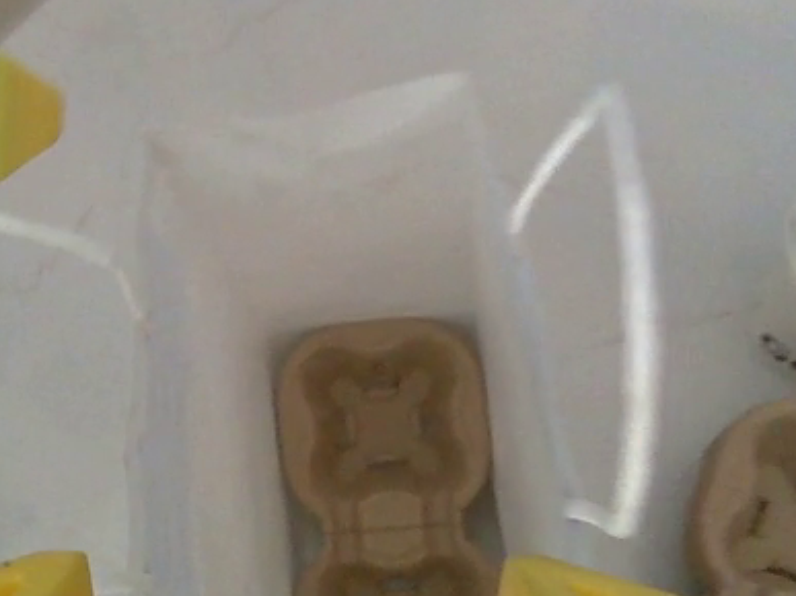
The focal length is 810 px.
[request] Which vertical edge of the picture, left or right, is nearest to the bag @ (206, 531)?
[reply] Left.
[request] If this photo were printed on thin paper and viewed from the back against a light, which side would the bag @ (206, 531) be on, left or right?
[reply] Right.
